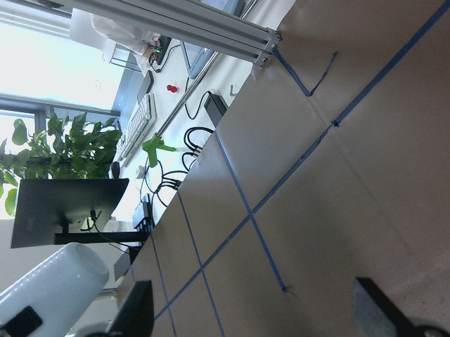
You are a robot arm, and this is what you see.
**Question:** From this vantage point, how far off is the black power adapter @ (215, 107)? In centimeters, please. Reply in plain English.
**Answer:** Around 92.9cm.

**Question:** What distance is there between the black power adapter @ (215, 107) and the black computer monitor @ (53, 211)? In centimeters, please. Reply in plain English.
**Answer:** Straight line: 60.8cm.

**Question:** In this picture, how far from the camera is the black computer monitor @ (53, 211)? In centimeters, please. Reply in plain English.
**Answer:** Depth: 101.9cm.

